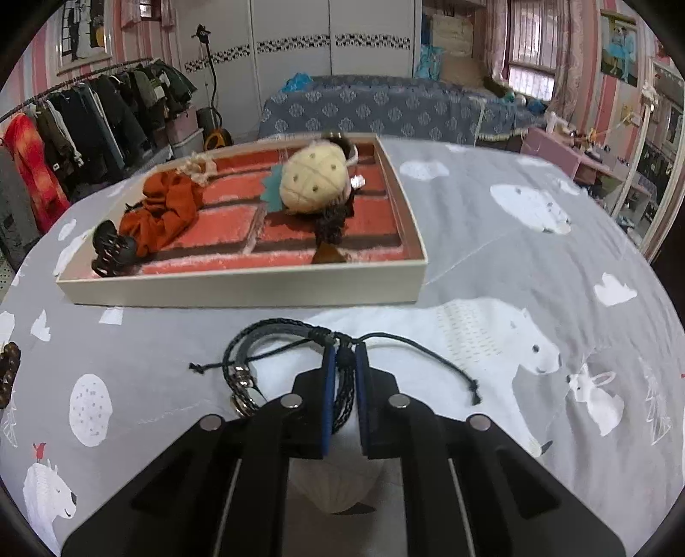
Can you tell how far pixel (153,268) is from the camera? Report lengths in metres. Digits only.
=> 0.190
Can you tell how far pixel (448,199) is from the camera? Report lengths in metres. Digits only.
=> 0.236
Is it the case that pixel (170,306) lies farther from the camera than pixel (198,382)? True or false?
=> True.
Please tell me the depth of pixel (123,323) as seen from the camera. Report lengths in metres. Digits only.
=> 0.152
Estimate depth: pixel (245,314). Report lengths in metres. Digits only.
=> 0.157
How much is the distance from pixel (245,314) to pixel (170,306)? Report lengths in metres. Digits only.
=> 0.063
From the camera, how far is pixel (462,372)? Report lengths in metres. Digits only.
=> 0.124
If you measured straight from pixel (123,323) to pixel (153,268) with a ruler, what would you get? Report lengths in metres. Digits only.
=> 0.059
